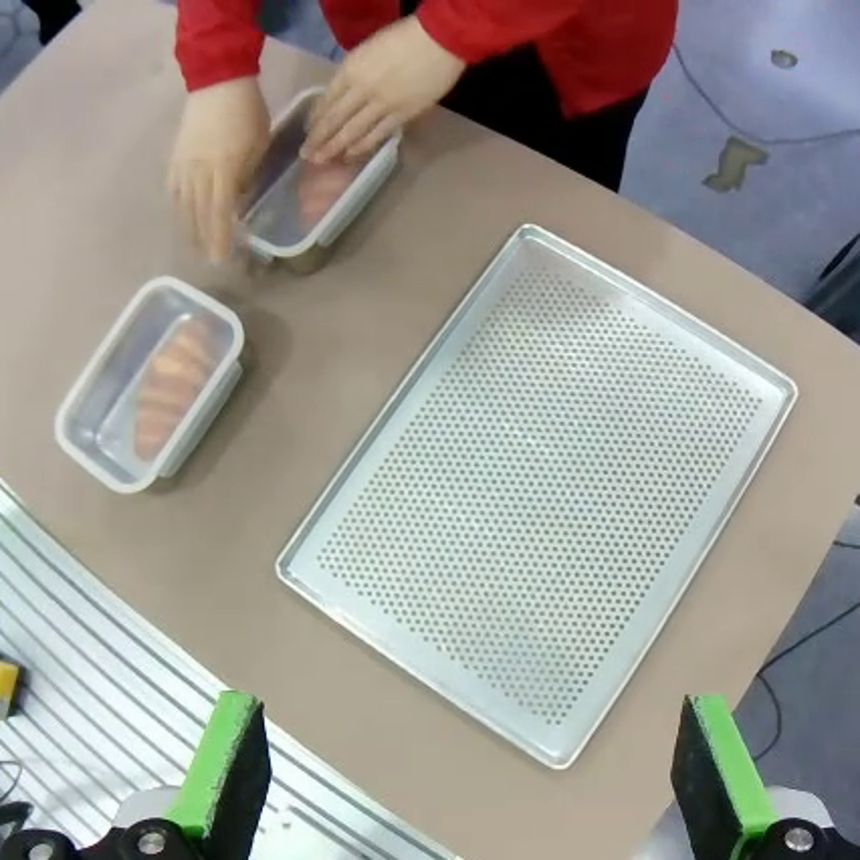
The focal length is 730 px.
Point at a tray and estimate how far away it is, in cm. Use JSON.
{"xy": [535, 487], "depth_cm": 63.3}
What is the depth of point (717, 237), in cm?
163.1
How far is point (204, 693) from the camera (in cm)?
76.1
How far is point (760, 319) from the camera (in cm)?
65.0
